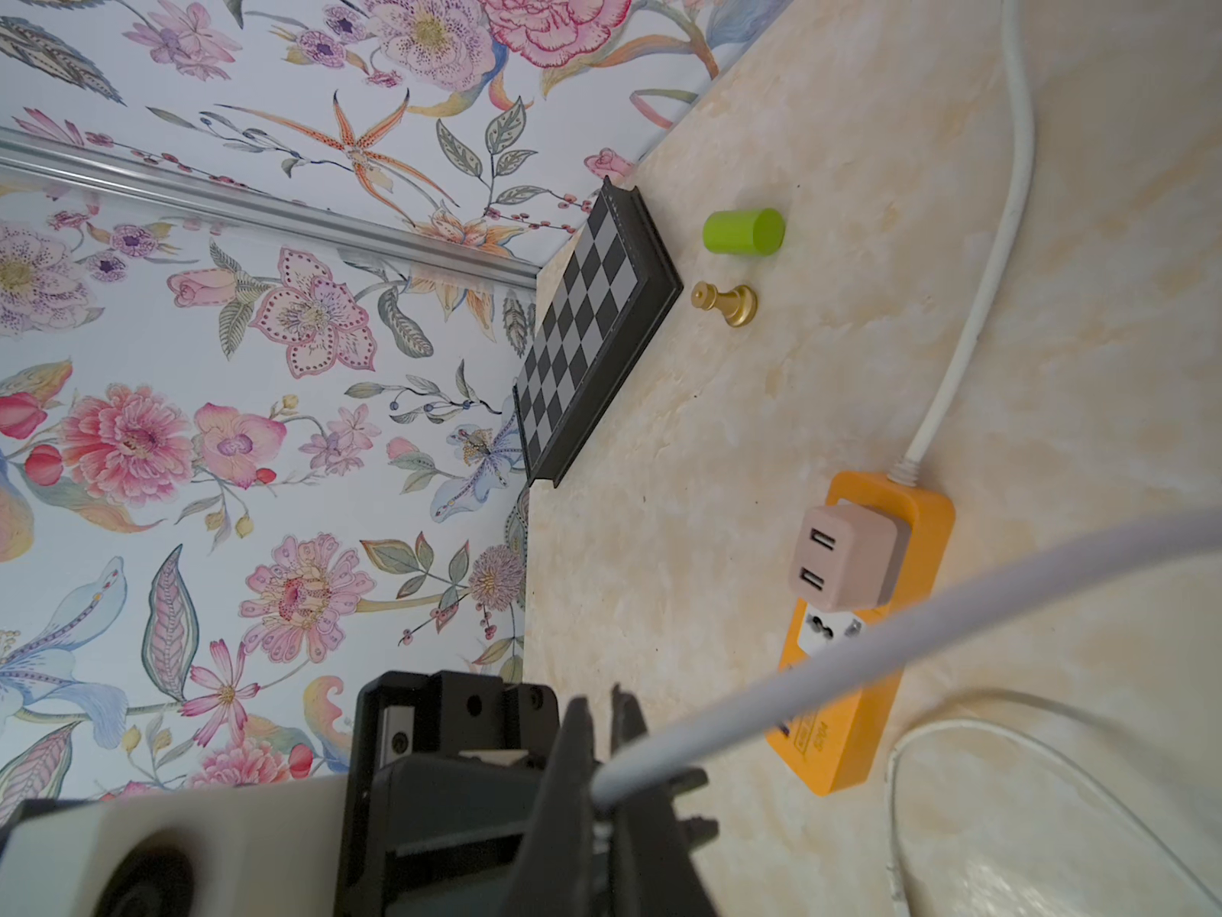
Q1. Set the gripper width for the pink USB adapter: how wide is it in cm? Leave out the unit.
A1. 5.1

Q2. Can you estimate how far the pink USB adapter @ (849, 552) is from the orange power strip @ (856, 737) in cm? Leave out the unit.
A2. 10.9

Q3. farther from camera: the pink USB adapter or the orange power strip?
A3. orange power strip

